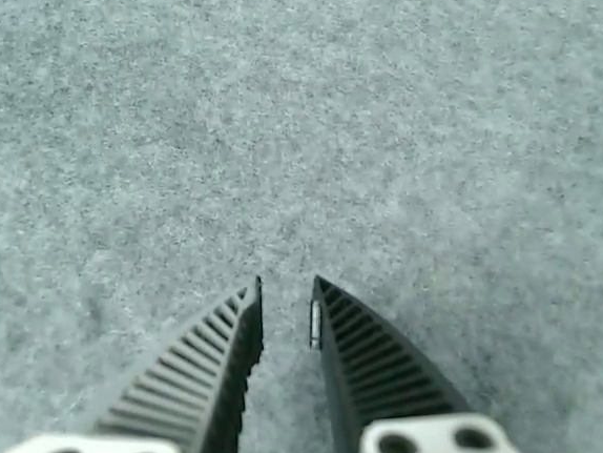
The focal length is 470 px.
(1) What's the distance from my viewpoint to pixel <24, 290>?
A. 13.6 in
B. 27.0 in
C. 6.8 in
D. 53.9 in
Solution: C
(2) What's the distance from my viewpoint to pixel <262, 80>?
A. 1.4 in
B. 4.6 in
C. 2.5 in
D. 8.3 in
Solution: D
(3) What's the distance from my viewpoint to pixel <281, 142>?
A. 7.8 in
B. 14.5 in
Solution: A
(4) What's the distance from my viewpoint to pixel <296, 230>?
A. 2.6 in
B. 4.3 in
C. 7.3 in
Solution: C
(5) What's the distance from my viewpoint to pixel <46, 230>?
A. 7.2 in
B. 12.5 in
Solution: A
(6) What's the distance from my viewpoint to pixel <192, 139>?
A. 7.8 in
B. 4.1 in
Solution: A
